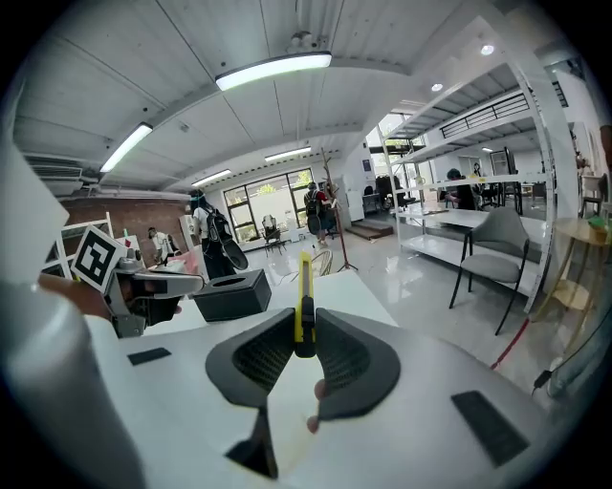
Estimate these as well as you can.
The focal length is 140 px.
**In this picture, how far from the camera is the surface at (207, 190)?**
It's roughly 4545 millimetres from the lens.

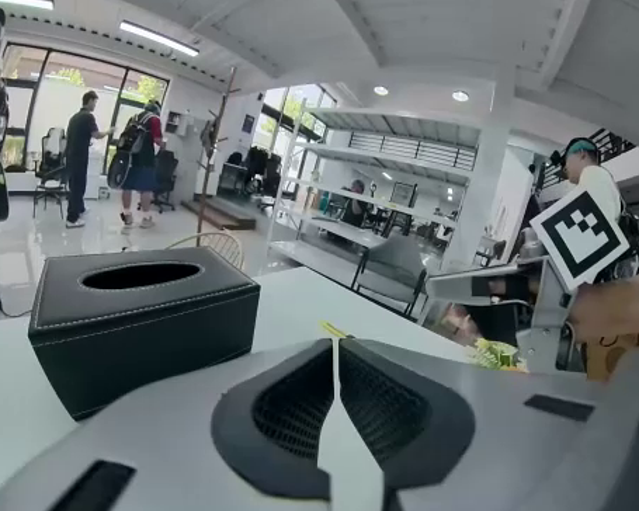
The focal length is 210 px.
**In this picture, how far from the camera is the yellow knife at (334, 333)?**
It's roughly 344 millimetres from the lens.

